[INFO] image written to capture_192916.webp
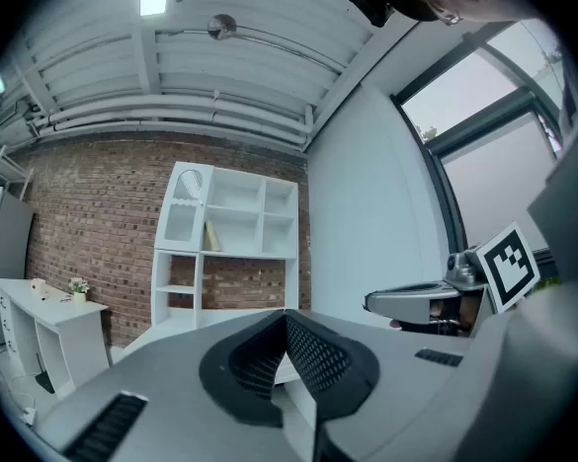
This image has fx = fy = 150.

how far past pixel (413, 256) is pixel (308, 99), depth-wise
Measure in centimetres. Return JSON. {"value_cm": 69.6}
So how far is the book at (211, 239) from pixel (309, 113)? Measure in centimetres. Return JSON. {"value_cm": 161.2}
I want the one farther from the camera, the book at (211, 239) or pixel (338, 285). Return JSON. {"value": "pixel (338, 285)"}
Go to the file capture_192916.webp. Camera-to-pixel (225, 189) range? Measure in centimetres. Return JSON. {"value_cm": 125.8}
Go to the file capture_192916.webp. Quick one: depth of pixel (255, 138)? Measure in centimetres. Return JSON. {"value_cm": 154.1}
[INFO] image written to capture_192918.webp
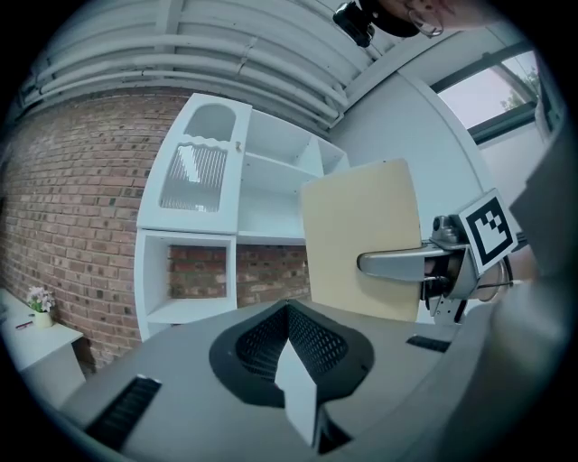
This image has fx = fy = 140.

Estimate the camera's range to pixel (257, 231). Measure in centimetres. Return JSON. {"value_cm": 70.3}
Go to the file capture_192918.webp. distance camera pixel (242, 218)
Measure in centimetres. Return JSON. {"value_cm": 67.4}
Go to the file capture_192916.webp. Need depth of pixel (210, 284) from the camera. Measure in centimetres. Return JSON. {"value_cm": 110.7}
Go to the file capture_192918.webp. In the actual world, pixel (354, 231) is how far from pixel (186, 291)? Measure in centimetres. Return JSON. {"value_cm": 73.3}
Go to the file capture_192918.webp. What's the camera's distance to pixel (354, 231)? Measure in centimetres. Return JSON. {"value_cm": 18.0}
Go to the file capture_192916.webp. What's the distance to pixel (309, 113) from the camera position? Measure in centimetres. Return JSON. {"value_cm": 139.9}
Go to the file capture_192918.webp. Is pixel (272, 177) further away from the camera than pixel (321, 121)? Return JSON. {"value": false}
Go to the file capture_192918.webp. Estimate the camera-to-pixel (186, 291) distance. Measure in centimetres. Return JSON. {"value_cm": 52.6}
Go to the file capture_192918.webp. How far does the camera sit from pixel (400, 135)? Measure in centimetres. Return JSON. {"value_cm": 76.5}
